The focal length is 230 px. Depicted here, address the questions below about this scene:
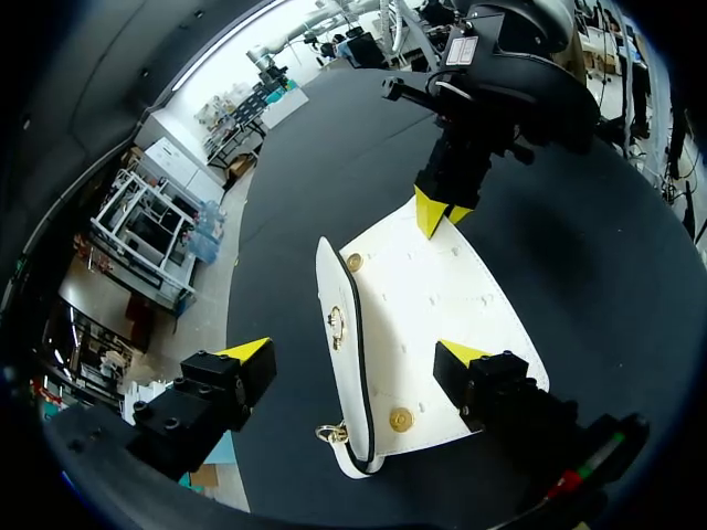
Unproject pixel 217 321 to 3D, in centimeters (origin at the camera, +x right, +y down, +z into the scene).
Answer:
(-135.6, 59.0, 199.9)

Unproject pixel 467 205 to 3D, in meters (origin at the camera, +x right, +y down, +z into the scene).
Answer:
(0.094, -0.047, 0.172)

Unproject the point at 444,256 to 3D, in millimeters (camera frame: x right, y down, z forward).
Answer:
(70, -5, 170)

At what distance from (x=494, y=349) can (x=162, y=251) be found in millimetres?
3784

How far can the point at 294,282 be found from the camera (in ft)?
1.111

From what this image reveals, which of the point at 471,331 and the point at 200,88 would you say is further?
the point at 200,88

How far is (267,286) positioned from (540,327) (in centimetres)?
37.4

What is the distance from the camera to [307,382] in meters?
0.240

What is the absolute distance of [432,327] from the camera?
149 millimetres

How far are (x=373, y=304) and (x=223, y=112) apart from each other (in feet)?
18.918

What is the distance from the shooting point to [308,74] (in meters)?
3.689

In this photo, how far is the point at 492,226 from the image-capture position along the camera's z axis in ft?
0.703

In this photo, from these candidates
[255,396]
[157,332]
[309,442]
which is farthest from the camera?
[157,332]

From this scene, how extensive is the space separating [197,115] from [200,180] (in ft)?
5.689

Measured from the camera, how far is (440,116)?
0.447 feet

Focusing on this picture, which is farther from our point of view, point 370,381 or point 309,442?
point 309,442

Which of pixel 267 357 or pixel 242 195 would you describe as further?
pixel 242 195

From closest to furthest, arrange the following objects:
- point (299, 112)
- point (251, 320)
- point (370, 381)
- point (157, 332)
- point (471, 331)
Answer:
point (471, 331) < point (370, 381) < point (251, 320) < point (299, 112) < point (157, 332)

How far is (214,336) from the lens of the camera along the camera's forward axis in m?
1.908

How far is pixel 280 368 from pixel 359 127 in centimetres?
53.4

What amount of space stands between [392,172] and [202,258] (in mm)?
3194

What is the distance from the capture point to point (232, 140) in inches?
162.57

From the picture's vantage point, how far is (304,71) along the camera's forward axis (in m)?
3.612
